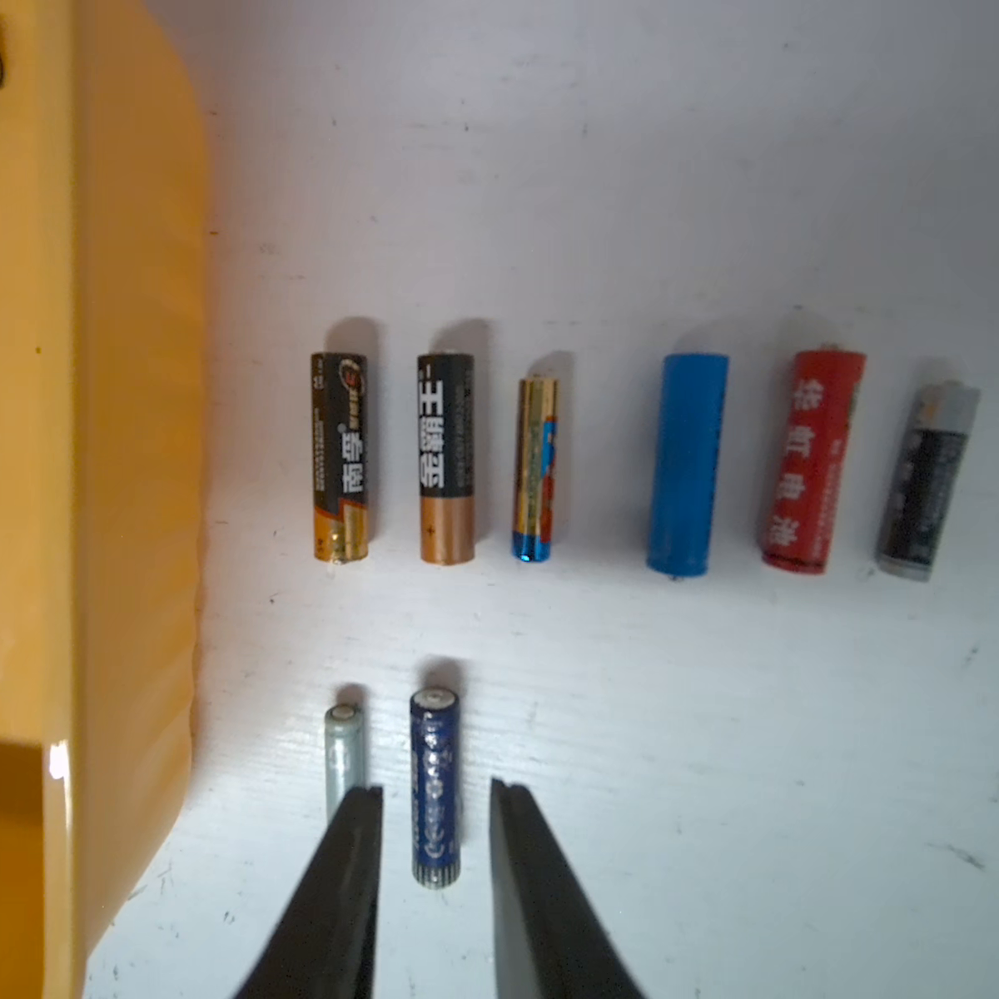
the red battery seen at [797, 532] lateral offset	Right 3 inches.
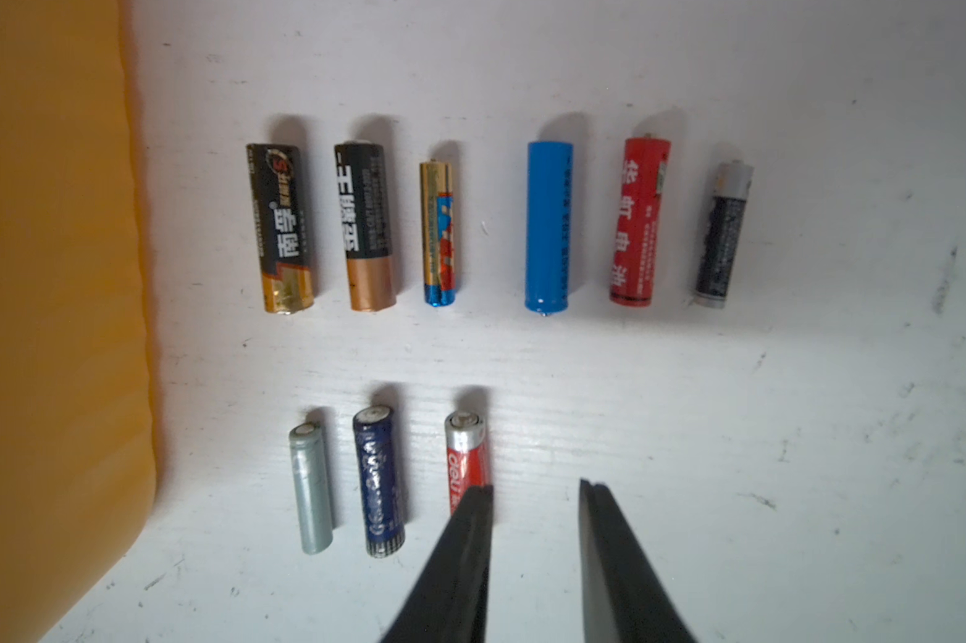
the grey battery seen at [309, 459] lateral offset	Left 3 inches.
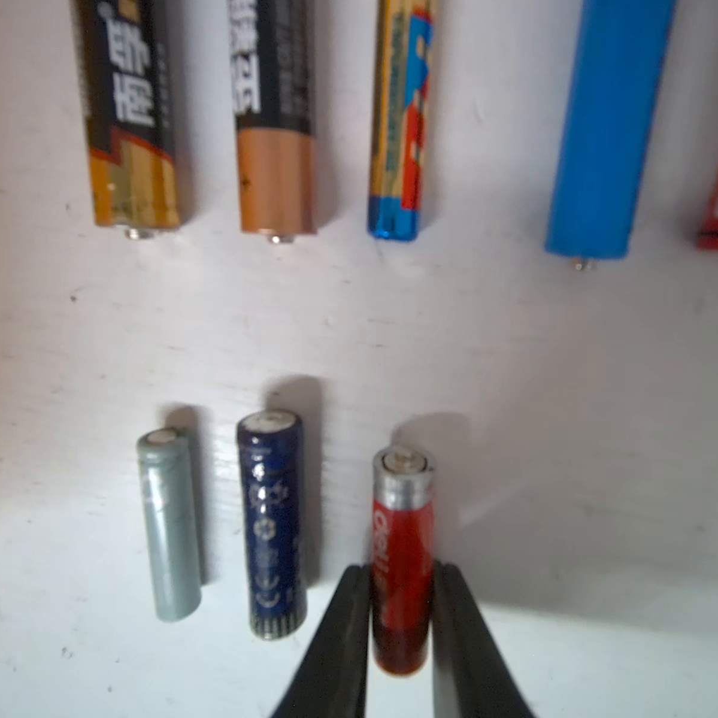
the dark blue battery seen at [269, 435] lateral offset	Left 1 inch.
